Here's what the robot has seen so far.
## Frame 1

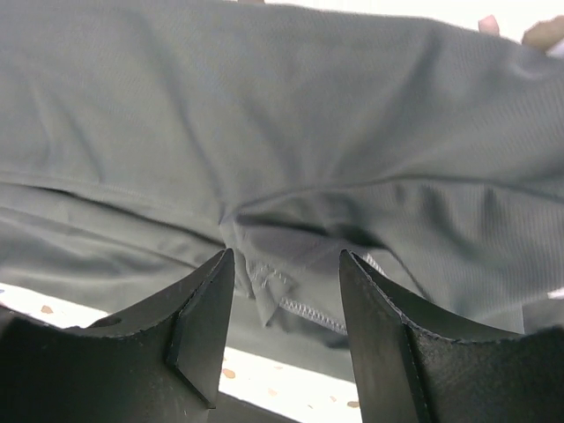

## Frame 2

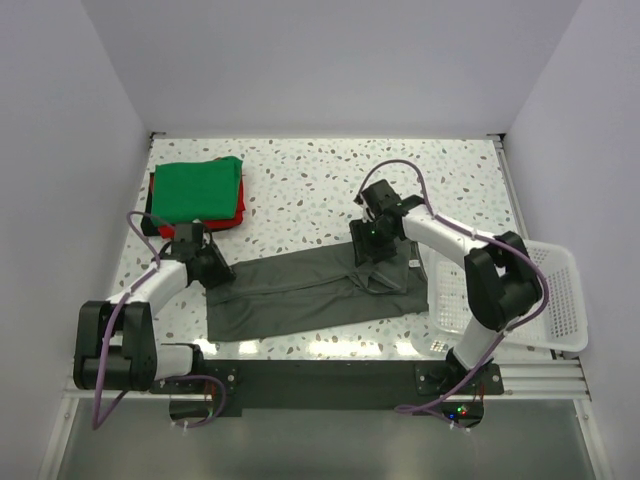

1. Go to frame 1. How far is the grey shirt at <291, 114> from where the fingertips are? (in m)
approximately 0.066 meters
